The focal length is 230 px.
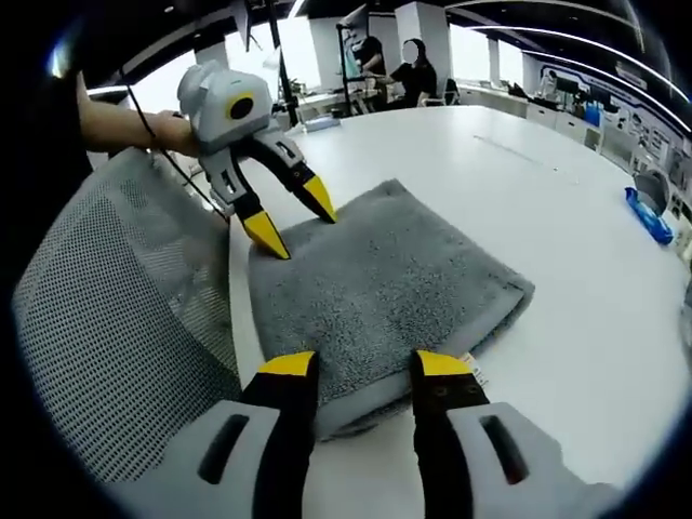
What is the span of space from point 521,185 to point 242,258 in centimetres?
40.6

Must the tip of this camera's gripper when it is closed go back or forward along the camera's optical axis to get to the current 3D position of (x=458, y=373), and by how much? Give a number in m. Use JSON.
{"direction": "back", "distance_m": 0.046}

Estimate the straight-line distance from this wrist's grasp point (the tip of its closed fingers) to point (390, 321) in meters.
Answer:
0.016

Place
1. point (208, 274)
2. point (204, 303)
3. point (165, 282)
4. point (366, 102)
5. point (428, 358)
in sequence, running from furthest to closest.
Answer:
point (366, 102)
point (208, 274)
point (204, 303)
point (165, 282)
point (428, 358)

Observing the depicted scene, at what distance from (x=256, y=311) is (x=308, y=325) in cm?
4.4

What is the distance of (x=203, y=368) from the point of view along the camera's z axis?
5.02 inches

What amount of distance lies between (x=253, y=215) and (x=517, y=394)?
0.243 meters

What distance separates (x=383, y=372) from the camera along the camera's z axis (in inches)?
4.23

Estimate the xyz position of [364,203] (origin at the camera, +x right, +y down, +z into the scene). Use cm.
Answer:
(0.5, -4.8, 22.5)

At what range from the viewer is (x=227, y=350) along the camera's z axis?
0.513 ft

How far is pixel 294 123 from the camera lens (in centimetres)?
90.5

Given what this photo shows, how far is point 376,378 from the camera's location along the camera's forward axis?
0.345 feet

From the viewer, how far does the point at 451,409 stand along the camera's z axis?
5.8 cm

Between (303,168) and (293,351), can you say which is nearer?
(293,351)

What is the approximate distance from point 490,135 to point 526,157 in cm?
15.5

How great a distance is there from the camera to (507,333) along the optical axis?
13.5 centimetres

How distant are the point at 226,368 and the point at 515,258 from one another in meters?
0.274

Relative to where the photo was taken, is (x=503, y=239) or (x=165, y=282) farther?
(x=503, y=239)

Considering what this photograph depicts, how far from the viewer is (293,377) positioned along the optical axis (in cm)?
8.3

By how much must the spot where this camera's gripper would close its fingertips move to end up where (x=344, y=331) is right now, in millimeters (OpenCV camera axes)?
(-20, -8, 1)

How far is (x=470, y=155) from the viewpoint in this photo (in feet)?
1.235

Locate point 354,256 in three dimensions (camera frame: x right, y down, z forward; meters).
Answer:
(-0.004, 0.004, 0.175)

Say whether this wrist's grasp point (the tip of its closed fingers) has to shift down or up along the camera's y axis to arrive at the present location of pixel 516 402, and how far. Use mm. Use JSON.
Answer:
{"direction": "down", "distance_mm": 43}

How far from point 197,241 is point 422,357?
253 millimetres

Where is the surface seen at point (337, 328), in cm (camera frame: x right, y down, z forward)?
(-1.3, 4.6, 13.0)

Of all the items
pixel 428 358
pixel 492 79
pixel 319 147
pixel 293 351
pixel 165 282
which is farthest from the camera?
pixel 492 79
